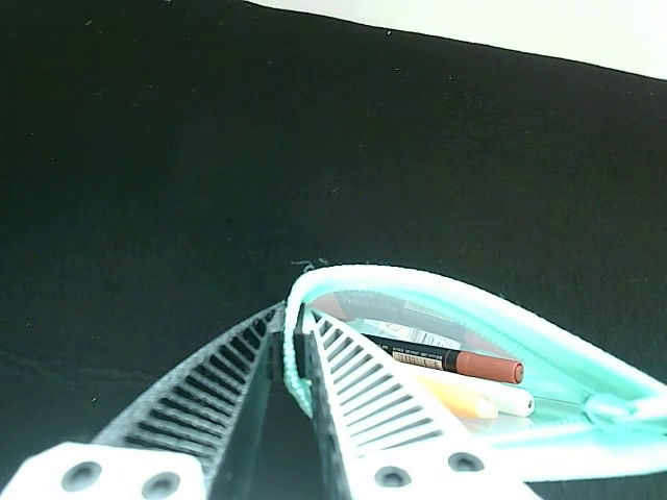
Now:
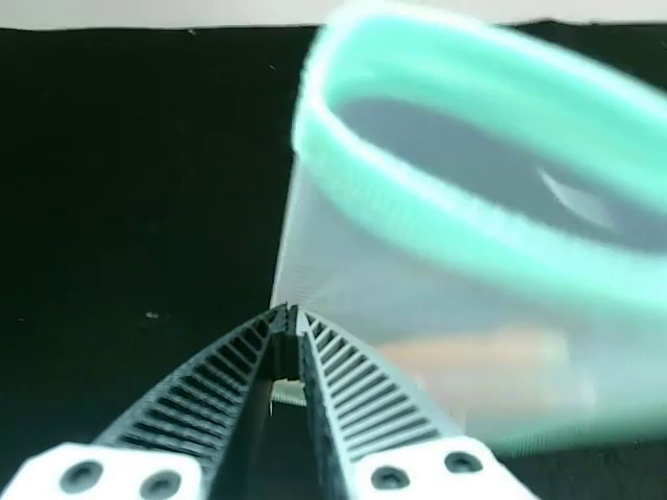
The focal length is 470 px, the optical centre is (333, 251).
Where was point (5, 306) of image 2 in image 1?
[177, 165]
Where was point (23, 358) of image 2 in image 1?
[190, 215]
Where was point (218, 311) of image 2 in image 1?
[358, 211]
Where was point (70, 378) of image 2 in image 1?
[227, 241]
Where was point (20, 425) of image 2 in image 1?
[184, 271]
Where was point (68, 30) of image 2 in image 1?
out of view
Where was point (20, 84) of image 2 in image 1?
out of view
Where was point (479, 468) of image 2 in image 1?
on the gripper
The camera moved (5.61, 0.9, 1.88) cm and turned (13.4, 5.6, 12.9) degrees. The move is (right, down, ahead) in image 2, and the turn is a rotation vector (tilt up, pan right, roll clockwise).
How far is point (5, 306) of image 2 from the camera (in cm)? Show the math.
Same point in image 1: (177, 165)
Lens distortion: small
Without the rotation = (177, 165) rotated by (-13.4, -5.6, -12.9) degrees = (122, 317)
Disparity in x = 122 − 5 = 117 px
Pixels from centre = 122 − 333 = -211 px
Depth = (focal length × move right − pixels from centre × move ahead) / disparity = (470 × 5.61 − (-211) × 1.88) / 117 = (2636.7 − (-396.68)) / 117 = 3033.38 / 117 = 25.9 cm
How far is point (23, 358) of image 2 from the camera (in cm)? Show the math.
Same point in image 1: (190, 215)
Lens distortion: small
Without the rotation = (190, 215) rotated by (-13.4, -5.6, -12.9) degrees = (143, 366)
Disparity in x = 143 − 23 = 120 px
Pixels from centre = 143 − 333 = -190 px
Depth = (focal length × move right − pixels from centre × move ahead) / disparity = (470 × 5.61 − (-190) × 1.88) / 120 = (2636.7 − (-357.2)) / 120 = 2993.9 / 120 = 24.9 cm
